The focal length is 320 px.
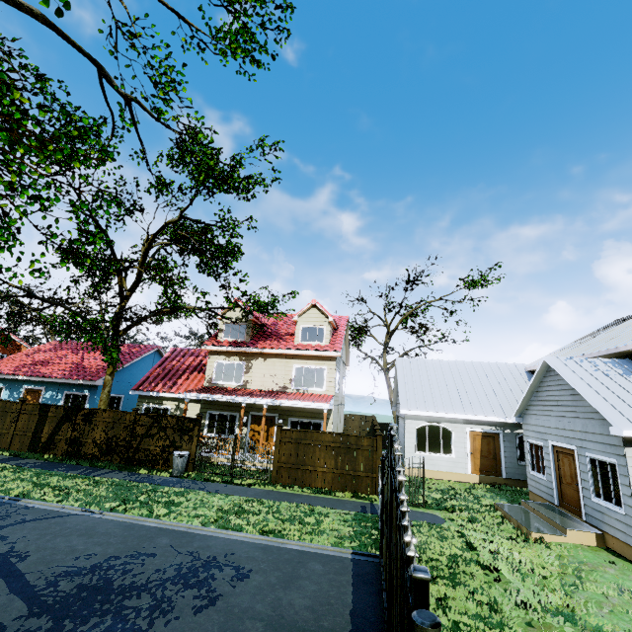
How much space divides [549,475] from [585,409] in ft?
12.0

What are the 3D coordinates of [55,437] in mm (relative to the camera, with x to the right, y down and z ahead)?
(-12924, 6057, 15695)

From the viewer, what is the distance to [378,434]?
13273mm

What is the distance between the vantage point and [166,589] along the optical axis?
20.6ft

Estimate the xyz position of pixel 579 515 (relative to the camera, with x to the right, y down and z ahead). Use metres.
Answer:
(8.78, 6.67, 10.54)

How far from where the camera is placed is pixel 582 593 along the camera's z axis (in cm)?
680

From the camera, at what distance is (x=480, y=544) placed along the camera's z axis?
9.23 meters

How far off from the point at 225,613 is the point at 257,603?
0.62 metres

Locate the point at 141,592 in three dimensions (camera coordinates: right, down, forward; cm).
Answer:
(-336, 534, 609)

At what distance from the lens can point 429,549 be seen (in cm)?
848

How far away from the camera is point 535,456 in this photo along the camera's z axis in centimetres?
1339

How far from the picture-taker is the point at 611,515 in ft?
29.8

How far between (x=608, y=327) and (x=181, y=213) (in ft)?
78.9

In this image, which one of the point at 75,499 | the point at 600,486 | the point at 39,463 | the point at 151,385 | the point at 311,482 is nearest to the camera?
the point at 600,486

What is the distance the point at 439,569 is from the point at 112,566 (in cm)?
741

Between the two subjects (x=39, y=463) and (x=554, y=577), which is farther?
(x=39, y=463)

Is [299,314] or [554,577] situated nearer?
[554,577]

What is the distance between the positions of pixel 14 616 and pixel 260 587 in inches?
162

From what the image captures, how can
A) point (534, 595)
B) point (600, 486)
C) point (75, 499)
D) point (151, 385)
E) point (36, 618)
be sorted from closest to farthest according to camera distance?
point (36, 618)
point (534, 595)
point (600, 486)
point (75, 499)
point (151, 385)

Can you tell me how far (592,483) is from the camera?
9.95 m

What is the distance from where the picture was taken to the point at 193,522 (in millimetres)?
9352

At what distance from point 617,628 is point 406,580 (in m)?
5.90

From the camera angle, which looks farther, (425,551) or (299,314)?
(299,314)
